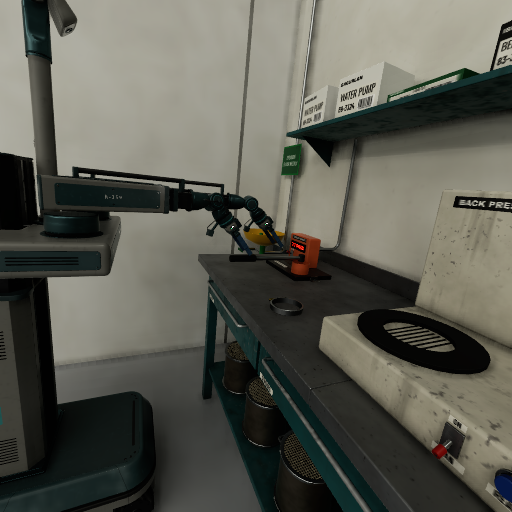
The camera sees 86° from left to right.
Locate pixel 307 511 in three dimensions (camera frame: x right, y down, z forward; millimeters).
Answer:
(163, 808, 869)

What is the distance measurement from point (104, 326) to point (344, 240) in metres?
1.684

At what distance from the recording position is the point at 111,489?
3.152 feet

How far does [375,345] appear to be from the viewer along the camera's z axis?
553 millimetres

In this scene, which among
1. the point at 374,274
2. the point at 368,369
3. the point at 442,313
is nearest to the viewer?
the point at 368,369

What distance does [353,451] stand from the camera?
1.428ft

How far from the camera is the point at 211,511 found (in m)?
1.107

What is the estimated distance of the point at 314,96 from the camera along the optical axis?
1.340 m

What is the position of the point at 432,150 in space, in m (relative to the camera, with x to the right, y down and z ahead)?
(0.673, -0.402, 1.048)

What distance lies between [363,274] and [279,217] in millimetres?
975

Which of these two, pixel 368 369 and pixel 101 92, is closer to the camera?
pixel 368 369

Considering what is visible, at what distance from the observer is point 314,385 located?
1.814 ft

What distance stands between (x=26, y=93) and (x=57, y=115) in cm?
15.5

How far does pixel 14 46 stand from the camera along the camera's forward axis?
4.569ft

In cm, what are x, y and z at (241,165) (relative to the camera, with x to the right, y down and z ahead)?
(-10.5, -65.7, 199.5)

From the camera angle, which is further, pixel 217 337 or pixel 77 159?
pixel 217 337

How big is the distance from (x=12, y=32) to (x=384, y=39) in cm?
181.4

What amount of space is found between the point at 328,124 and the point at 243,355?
1.190 m

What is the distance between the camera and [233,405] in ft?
4.478

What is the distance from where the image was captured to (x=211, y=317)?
5.114 feet

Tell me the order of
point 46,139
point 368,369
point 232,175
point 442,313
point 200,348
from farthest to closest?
1. point 200,348
2. point 232,175
3. point 46,139
4. point 442,313
5. point 368,369

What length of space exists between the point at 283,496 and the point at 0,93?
221.4 cm

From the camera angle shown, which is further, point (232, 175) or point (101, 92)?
point (232, 175)
